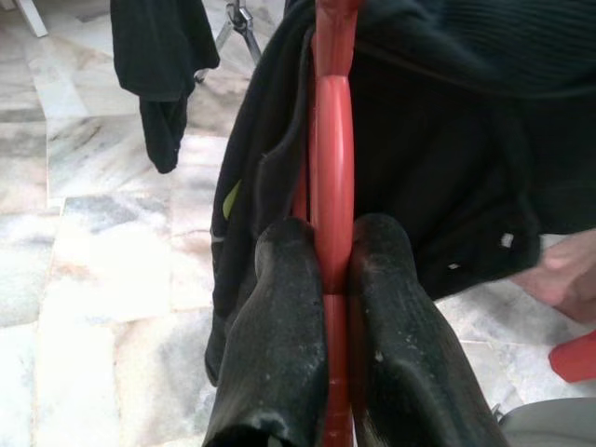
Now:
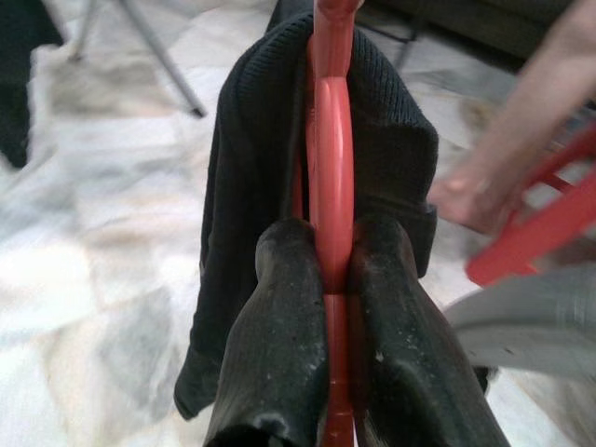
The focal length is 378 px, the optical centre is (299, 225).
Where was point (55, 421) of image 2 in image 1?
[112, 406]
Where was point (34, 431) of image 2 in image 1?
[94, 410]
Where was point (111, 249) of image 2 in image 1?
[191, 256]
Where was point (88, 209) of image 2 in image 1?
[179, 215]
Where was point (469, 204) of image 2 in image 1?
[566, 286]
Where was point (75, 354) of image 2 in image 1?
[141, 348]
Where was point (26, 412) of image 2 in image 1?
[91, 390]
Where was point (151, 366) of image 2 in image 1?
[203, 377]
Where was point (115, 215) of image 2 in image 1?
[200, 226]
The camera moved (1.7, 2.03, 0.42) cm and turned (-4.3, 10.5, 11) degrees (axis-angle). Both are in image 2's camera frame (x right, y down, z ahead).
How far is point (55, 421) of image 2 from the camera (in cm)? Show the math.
In image 1: (112, 406)
Lens distortion: small
With the camera's turn undone = (112, 406) rotated by (4.3, -10.5, -11) degrees = (66, 430)
Disparity in x = 66 - 55 = 11 px
Pixels from centre = 66 - 299 = -233 px
Depth = (focal length * move right - pixels from centre * move ahead) / disparity = (378 * 1.7 - (-233) * 0.42) / 11 = (642.6 - (-97.86)) / 11 = 740.46 / 11 = 67.3 cm
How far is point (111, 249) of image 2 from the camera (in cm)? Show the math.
In image 1: (191, 256)
Lens distortion: small
With the camera's turn undone = (191, 256) rotated by (4.3, -10.5, -11) degrees = (118, 257)
Disparity in y = 257 - 249 = 8 px, too small to triangulate
Depth by eye: about 83.8 cm
